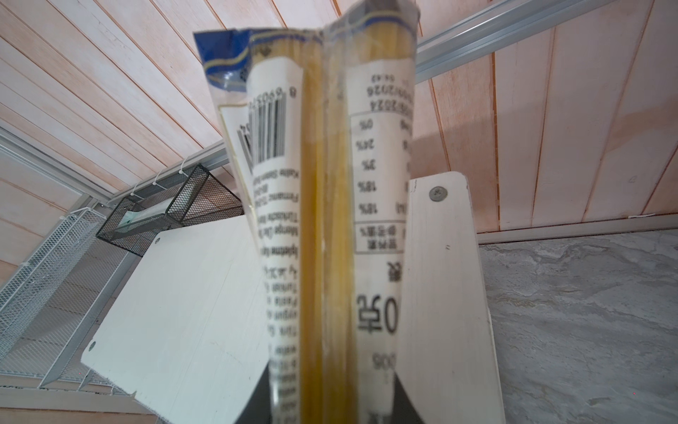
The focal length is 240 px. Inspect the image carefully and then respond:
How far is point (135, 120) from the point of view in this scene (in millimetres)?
458

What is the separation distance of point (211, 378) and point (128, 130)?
19.89 inches

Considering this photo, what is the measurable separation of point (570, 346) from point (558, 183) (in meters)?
0.219

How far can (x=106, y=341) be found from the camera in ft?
1.071

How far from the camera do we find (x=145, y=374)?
0.803 ft

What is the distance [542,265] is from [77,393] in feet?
3.490

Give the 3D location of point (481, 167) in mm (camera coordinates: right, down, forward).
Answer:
(240, -60, 364)

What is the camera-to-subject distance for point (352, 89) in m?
0.063

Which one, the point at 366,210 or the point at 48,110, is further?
the point at 48,110

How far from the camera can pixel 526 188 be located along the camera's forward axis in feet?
1.219

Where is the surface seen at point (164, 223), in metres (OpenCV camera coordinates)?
(-0.272, 0.022, 0.401)

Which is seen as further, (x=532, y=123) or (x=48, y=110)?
(x=48, y=110)

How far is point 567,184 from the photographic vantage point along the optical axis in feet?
1.141

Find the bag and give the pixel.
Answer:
[326, 184]

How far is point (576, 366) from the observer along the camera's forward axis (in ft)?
1.071

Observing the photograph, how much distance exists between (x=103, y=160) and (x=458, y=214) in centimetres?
76.1

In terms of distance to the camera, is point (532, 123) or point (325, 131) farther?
point (532, 123)

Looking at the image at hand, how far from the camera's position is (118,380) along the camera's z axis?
26.3 centimetres
